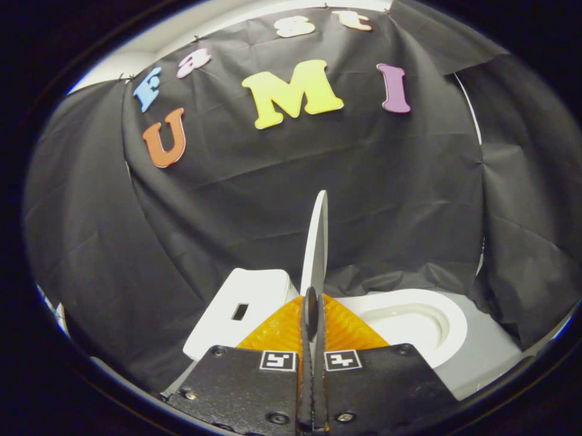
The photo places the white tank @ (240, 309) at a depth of 0.412m.
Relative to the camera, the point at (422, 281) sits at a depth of 0.973m.
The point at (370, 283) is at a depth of 1.108m.
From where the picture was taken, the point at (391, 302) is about 0.470m away.
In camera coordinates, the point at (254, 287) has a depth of 0.492m.
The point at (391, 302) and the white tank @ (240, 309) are 0.426m apart.
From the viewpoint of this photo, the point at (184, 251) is 1.123m away.
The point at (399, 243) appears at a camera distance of 0.979m.
